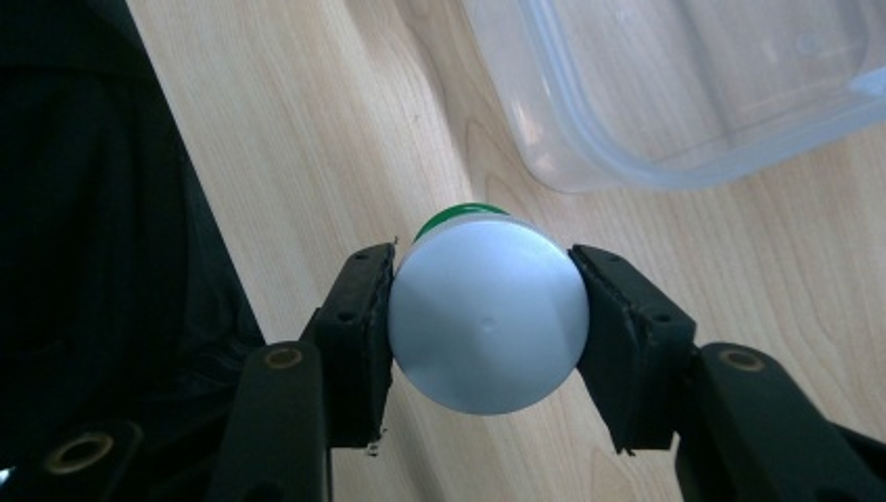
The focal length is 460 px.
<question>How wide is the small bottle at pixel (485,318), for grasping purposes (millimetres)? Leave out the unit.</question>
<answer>39</answer>
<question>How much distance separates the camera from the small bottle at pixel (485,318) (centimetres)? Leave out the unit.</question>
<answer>8.6</answer>
